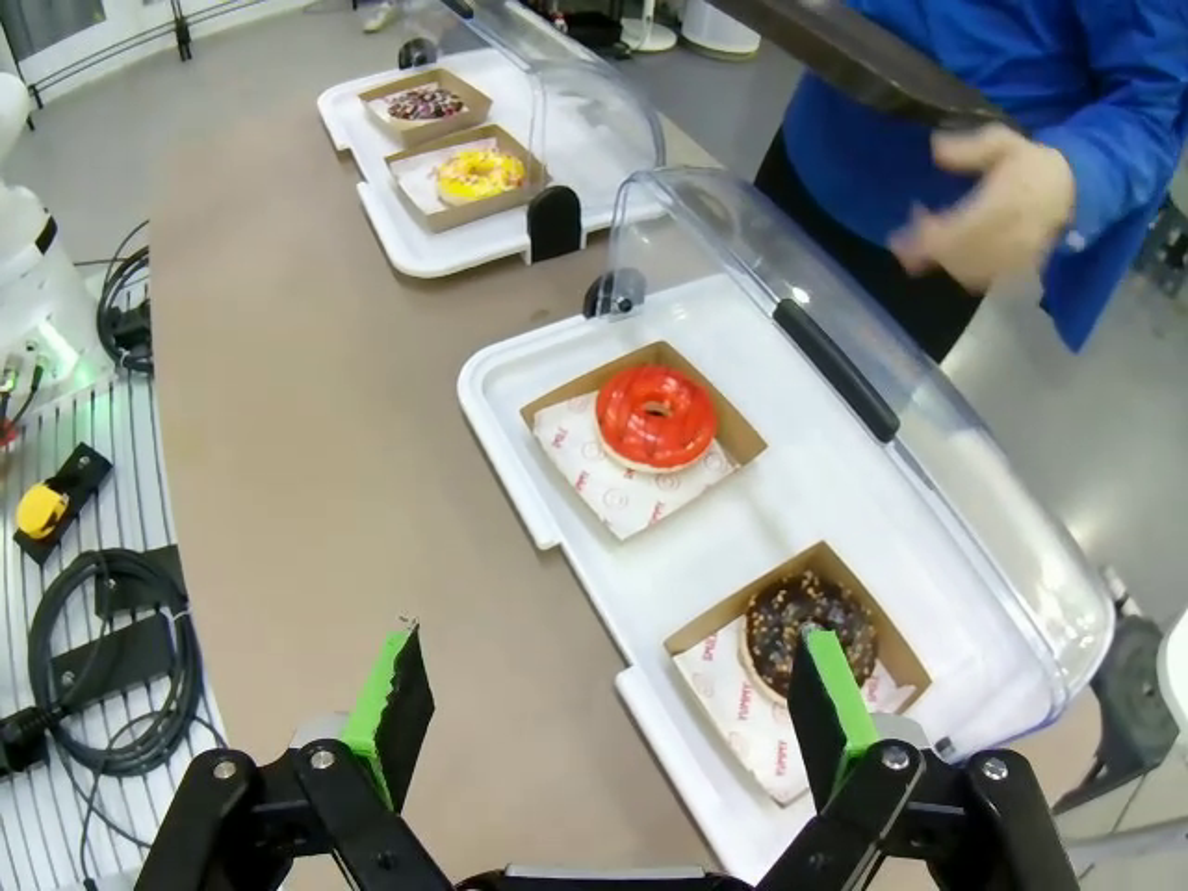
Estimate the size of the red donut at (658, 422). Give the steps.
Physical size ≈ 8.8 cm
Edge pixels: (598, 418), (715, 418)
Size in the image = 715 − 598 = 117 px
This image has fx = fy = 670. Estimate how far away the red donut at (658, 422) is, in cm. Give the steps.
Distance from the camera = focal length × physical size ÷ size in the image = 670 × 8.8 ÷ 117 = 50.4 cm
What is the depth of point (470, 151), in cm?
69.9
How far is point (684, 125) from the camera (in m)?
2.430
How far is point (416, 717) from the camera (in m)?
0.123
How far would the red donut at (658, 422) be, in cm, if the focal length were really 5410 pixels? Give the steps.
Distance from the camera = focal length × physical size ÷ size in the image = 5410 × 8.8 ÷ 117 = 406.9 cm
